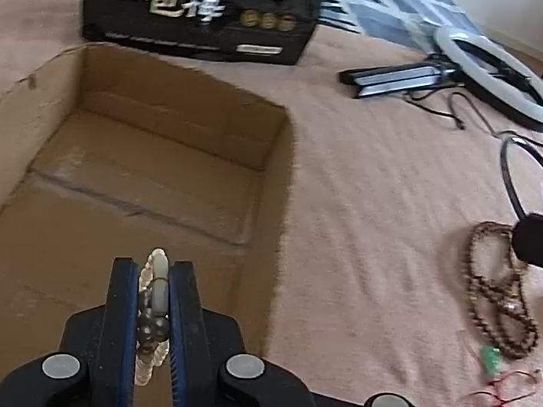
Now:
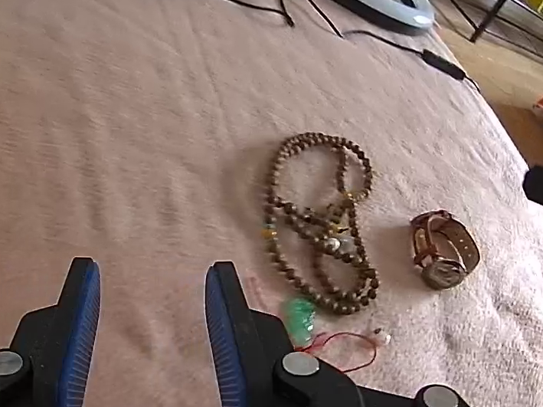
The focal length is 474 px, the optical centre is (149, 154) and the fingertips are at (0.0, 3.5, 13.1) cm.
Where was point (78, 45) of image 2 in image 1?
[322, 144]
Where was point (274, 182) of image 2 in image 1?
[471, 260]
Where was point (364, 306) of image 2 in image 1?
[529, 353]
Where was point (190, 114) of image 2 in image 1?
[410, 206]
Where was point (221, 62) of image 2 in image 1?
[421, 162]
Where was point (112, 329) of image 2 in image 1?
[385, 367]
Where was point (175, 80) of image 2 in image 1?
[394, 178]
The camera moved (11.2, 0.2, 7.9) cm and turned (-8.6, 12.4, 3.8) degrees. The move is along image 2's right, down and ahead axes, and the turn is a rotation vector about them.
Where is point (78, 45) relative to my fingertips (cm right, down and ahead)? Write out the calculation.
In image 1: (322, 144)
Lens distortion: too large to triangulate
Depth by eye: about 33.5 cm
Right of the camera: about -5.1 cm
Down from the camera: about -7.9 cm
Offset = (right, down, depth) - fingertips = (-5.1, -7.9, 33.5) - (0.0, 3.5, 13.1) = (-5.1, -11.4, 20.4) cm
Between the fingers? no
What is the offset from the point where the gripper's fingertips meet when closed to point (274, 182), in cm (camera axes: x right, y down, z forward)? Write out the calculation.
In image 1: (471, 260)
Lens distortion: too large to triangulate
Depth by eye: about 28.9 cm
Right of the camera: about 7.8 cm
Down from the camera: about 1.7 cm
Offset = (right, down, depth) - fingertips = (7.8, 1.7, 28.9) - (0.0, 3.5, 13.1) = (7.8, -1.8, 15.8) cm
Between the fingers? no
